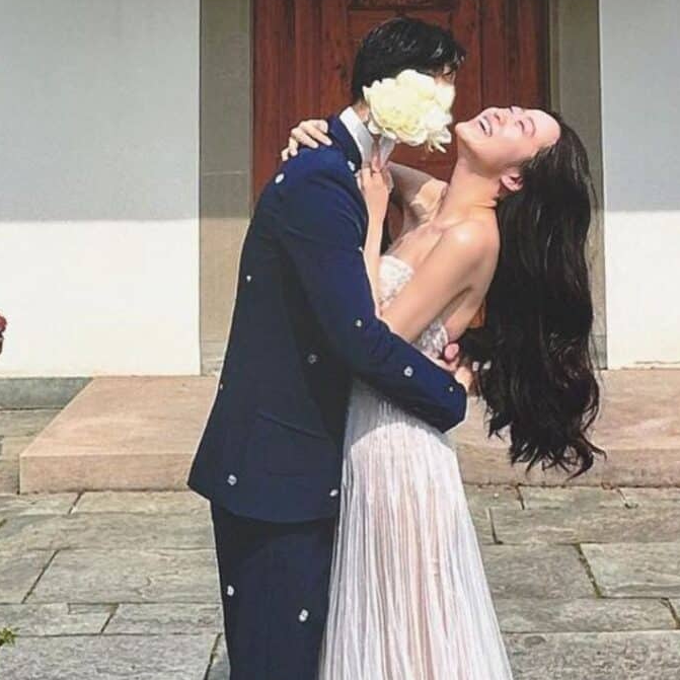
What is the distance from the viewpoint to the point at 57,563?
4.57m

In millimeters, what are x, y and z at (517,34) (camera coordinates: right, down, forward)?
(898, -1545, 7042)

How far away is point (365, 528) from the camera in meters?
2.37

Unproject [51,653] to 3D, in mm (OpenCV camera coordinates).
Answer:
(-771, 837, 3786)

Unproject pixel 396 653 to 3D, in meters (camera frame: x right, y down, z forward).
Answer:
(0.10, 0.53, 2.37)

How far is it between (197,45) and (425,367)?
496 centimetres

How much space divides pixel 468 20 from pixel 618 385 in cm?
200

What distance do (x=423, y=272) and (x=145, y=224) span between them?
481cm

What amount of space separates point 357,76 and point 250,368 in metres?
0.51

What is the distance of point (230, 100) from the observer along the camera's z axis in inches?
272

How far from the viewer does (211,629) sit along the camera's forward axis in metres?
3.95

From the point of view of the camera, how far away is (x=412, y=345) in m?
2.34

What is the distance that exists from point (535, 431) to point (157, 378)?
4671 mm

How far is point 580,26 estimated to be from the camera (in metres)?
6.85

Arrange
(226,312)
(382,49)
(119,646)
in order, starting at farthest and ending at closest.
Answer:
(226,312), (119,646), (382,49)

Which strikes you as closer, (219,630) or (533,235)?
(533,235)

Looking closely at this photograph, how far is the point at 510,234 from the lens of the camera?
238 centimetres

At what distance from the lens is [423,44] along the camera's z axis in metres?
2.23

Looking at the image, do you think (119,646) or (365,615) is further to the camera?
(119,646)

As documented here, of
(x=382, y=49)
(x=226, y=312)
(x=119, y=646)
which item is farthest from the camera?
(x=226, y=312)

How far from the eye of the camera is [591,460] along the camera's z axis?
254 cm

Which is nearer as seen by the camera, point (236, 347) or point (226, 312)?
point (236, 347)

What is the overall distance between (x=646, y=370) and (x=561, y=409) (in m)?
4.59
